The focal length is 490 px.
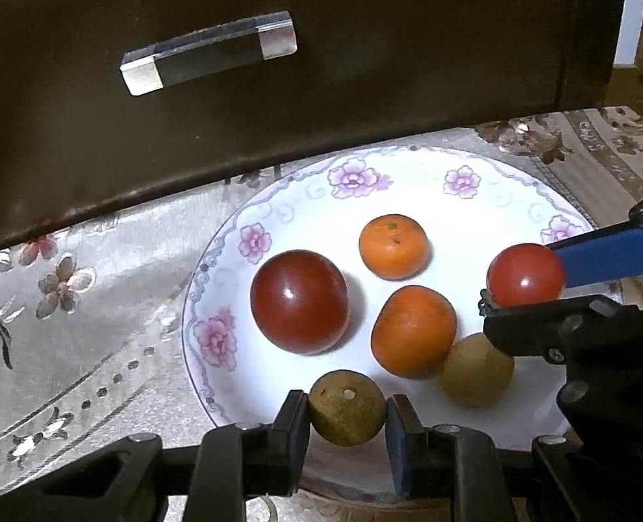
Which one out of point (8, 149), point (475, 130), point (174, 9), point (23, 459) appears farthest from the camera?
point (475, 130)

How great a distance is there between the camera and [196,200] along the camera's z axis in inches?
11.29

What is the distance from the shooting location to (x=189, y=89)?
0.826 ft

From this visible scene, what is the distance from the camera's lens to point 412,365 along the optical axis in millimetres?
173

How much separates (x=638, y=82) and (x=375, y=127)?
2.472 feet

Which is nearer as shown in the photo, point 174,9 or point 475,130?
point 174,9

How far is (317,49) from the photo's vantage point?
252 mm

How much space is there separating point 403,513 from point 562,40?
295 millimetres

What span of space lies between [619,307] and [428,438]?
0.197 ft

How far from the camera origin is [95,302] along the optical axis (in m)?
0.25

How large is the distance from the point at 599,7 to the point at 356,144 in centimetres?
19.3

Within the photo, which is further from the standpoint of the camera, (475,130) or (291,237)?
(475,130)

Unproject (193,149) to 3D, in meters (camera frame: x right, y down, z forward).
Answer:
(-0.077, -0.067, 0.279)

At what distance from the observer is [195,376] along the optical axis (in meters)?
0.17

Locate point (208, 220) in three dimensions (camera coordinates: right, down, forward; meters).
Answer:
(-0.066, -0.024, 0.275)

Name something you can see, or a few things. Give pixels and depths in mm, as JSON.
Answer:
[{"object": "large glossy dark-red tomato", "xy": [299, 300], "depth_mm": 184}, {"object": "dull green-brown round fruit", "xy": [346, 408], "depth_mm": 144}, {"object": "white floral-edged plate", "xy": [475, 204], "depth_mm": 238}]

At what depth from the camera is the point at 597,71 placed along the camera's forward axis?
0.945ft

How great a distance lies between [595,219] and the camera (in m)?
0.24
